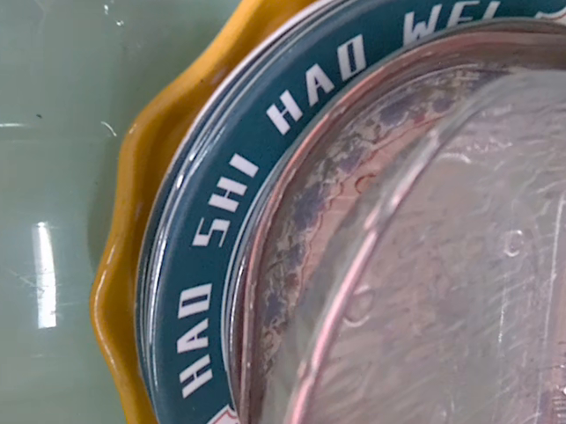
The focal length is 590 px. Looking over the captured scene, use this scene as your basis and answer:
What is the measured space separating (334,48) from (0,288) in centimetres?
12.0

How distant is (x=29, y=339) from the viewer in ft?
0.61

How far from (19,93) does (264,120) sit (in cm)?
7.2

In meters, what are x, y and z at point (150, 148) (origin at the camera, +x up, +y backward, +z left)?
(0.016, -0.153, 0.035)

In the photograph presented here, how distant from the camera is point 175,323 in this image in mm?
156

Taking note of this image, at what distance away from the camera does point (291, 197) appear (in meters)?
0.15

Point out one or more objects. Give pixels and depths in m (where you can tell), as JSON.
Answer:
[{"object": "yellow scalloped plate", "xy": [126, 247], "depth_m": 0.158}, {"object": "clear glass plate", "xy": [476, 339]}]

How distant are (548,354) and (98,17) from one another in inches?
6.31

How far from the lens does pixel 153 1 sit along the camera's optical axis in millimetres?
167

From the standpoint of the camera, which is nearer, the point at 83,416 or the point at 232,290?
the point at 232,290

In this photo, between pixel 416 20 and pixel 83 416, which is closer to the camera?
pixel 416 20

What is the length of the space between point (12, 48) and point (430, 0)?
11.2 cm

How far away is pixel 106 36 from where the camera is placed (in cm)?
16.6

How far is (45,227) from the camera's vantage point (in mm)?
177

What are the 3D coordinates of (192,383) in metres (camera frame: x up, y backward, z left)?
(-0.044, -0.164, 0.026)

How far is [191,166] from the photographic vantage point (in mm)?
145

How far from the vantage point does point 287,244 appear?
15.2cm
